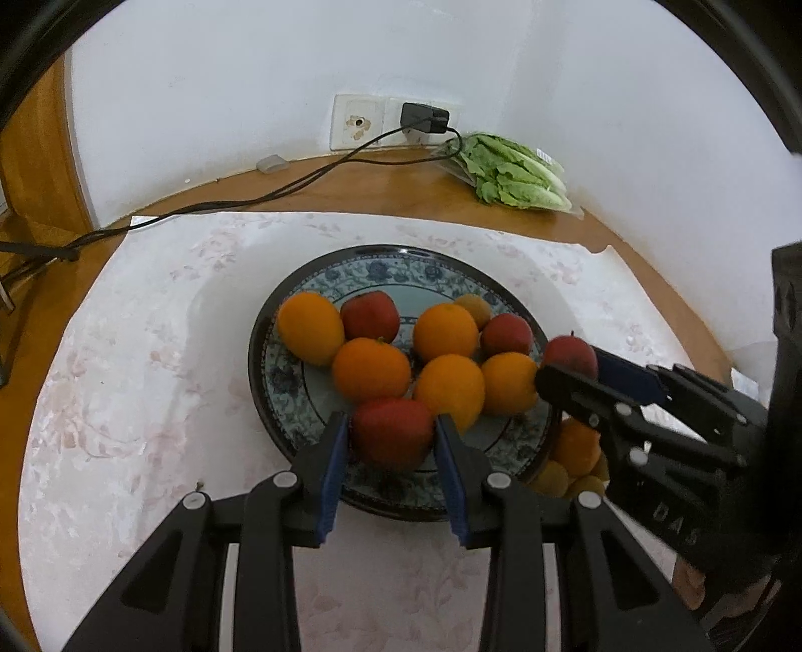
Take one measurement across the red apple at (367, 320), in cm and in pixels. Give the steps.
Actual size ≈ 2.8 cm
Endpoints: (344, 326), (398, 313)
Size in the image = √((398 - 344)² + (326 - 313)²) = 56 px
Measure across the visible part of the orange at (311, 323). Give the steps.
Actual size ≈ 3.1 cm
Endpoints: (293, 354), (327, 300)
Size in the image = √((327 - 293)² + (354 - 300)²) = 64 px
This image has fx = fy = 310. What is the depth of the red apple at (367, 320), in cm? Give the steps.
Distance = focal length × actual size / size in the image = 310 × 2.8 / 56 = 15.5 cm
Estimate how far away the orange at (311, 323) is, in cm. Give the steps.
Distance = focal length × actual size / size in the image = 310 × 3.1 / 64 = 15.0 cm
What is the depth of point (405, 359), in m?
0.138
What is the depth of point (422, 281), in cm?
21.2
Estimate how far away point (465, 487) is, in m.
0.077
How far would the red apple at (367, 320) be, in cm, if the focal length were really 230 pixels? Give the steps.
Distance = focal length × actual size / size in the image = 230 × 2.8 / 56 = 11.5 cm
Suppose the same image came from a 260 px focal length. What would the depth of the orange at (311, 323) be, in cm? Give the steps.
Distance = focal length × actual size / size in the image = 260 × 3.1 / 64 = 12.6 cm
